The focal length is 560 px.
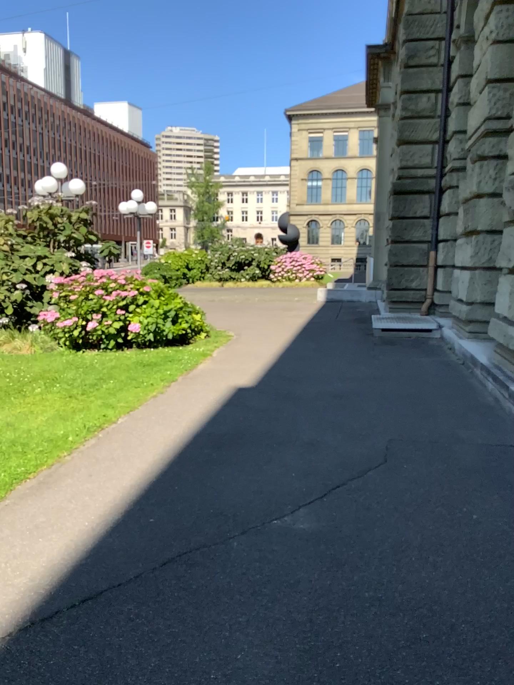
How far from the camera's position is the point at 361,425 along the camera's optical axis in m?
4.83

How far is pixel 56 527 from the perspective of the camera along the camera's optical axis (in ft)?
10.2

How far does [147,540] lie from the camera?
117 inches

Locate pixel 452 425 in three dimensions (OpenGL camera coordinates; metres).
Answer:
(1.68, -0.77, -4.80)

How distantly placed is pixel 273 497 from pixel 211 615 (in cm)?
116

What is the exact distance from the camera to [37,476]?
148 inches

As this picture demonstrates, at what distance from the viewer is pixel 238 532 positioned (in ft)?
10.0

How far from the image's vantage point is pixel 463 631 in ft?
7.37

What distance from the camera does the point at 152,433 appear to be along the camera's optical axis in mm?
4609

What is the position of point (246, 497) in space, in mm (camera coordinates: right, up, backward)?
(-60, -1007, -3473)

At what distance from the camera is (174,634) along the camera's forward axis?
7.41ft

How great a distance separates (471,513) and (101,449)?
102 inches

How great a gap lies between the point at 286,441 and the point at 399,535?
156 cm

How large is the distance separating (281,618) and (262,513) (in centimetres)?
93

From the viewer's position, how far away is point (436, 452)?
4215mm

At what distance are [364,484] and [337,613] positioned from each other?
1.35 metres

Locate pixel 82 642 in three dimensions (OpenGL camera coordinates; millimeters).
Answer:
(-680, -1208, -2207)
